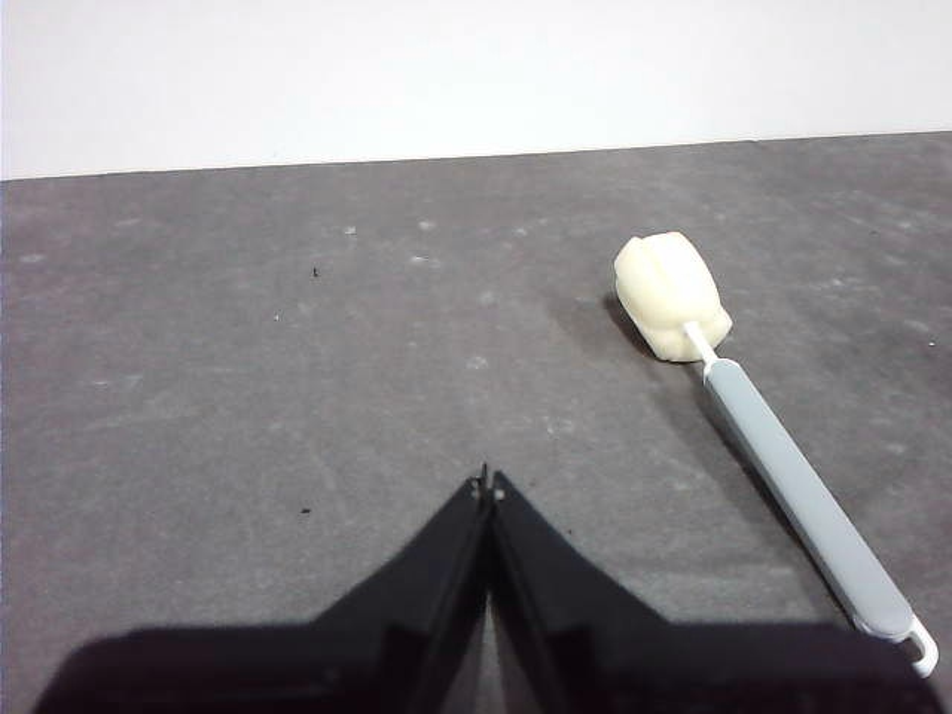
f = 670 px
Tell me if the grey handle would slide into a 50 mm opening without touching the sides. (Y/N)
Y.
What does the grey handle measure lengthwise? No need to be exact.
Around 146 mm.
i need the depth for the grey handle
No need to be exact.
Around 246 mm.
